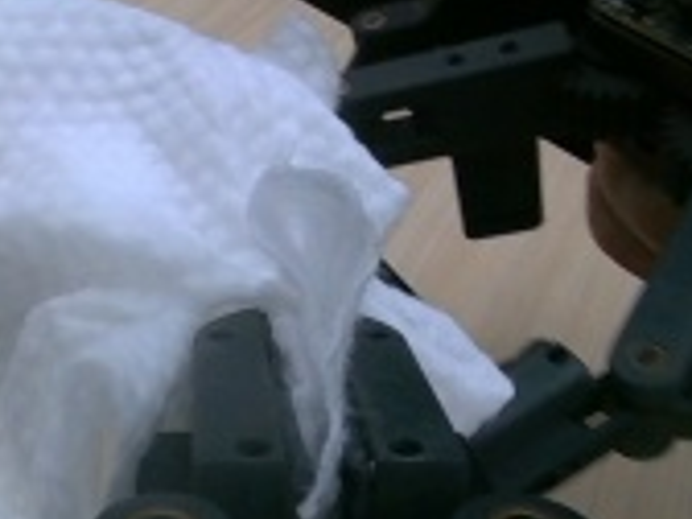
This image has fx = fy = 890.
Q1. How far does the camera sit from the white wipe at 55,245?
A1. roughly 9.9 centimeters

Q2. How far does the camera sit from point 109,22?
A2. roughly 11.9 centimeters

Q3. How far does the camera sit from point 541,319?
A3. roughly 35.1 centimeters

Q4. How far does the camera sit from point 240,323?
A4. roughly 9.8 centimeters

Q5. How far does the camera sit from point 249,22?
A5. roughly 43.7 centimeters

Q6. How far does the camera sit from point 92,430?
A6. roughly 9.5 centimeters

